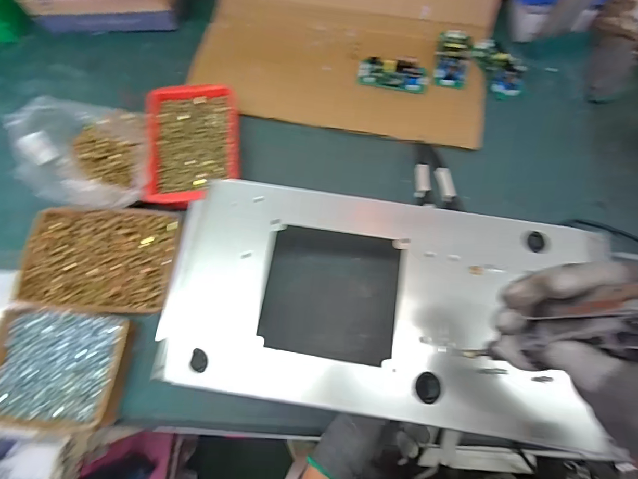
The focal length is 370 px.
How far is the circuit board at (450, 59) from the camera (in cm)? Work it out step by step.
Edges: (457, 30), (448, 87)
True size ≈ 10.2 cm
Size in the image = √((457 - 448)² + (87 - 30)²) = 58 px
Distance from the camera = focal length · true size / size in the image = 370 · 10.2 / 58 = 65.1 cm
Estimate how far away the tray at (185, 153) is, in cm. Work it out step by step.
Edges: (184, 85), (184, 207)
True size ≈ 19.0 cm
Size in the image = 207 - 85 = 122 px
Distance from the camera = focal length · true size / size in the image = 370 · 19.0 / 122 = 57.6 cm
